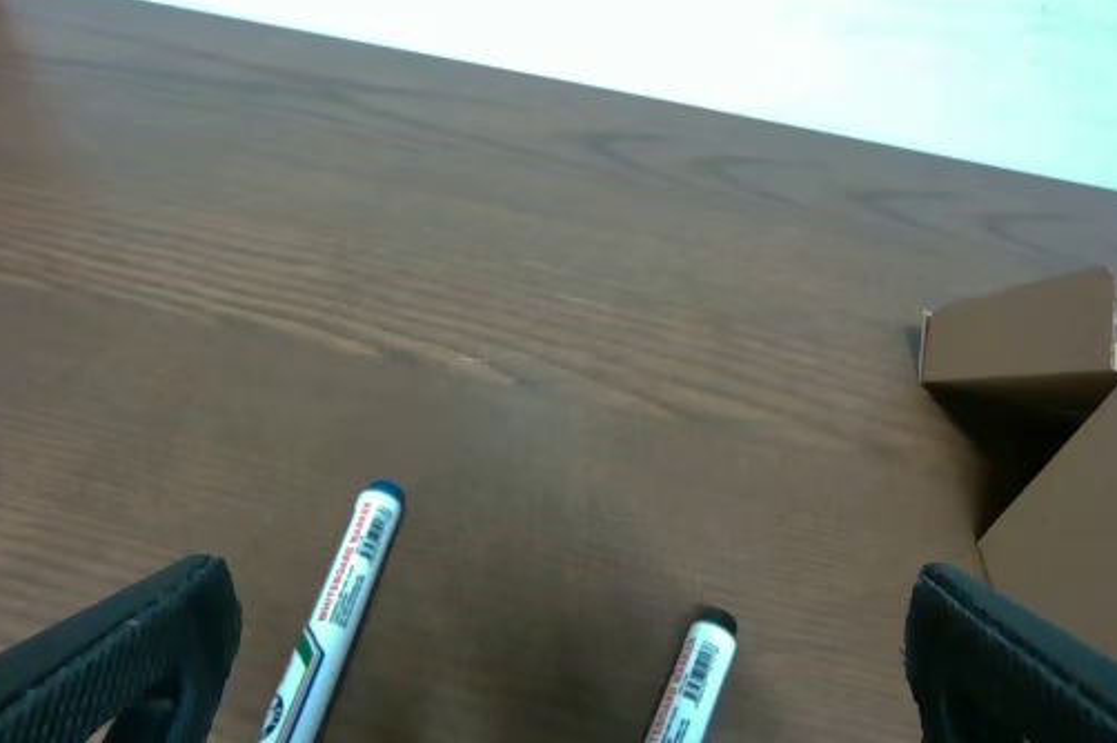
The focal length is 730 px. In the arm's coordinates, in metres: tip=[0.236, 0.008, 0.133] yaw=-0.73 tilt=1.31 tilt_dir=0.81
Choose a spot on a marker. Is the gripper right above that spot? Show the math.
Marker: pixel (305, 690)
Where the gripper would land: below the picture
Error right in the picture ≈ -0.056 m
Error up in the picture ≈ 0.040 m
Picture right, in the arm's axes = (cos(yaw), sin(yaw)) = (cos(-0.73), sin(-0.73)) = (0.745, -0.667)
Picture up, in the arm's axes = (-sin(yaw), cos(yaw)) = (0.667, 0.745)
Move = error right × picture right + error up × picture up = -0.056 × (0.745, -0.667) + 0.040 × (0.667, 0.745) = (-0.015, 0.067) m
Goal = tip + move = (0.236, 0.008) + (-0.015, 0.067) = (0.221, 0.075) m
Length of the move = √((-0.015)² + 0.067²) = 0.069 m
Lined up (within 0.02 m)? 0.069 ≥ 0.02, so no
